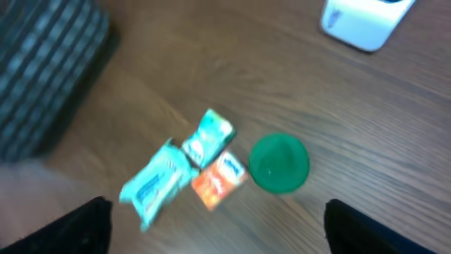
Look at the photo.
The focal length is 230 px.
To swap the places of the small teal packet at pixel <209, 131> and the green-lidded jar, which way in the image must the small teal packet at pixel <209, 131> move, right or left?
Right
Answer true or false: in the wrist camera view, the gripper is to the left of the teal wipes pack.
False
If the photo is rotated 90 degrees clockwise, which ends up farther right: the teal wipes pack or the small teal packet at pixel <209, 131>?
The small teal packet
In the camera view, does sliding the teal wipes pack away from the green-lidded jar mean moving it right or left?
Left
If you numbered the orange packet at pixel <220, 181> and the white scanner from left to right, which would get number 1: the white scanner or the orange packet at pixel <220, 181>?
The orange packet
Does a rightward nudge carry the white scanner toward the centre or away from the centre of the image?
Away from the centre
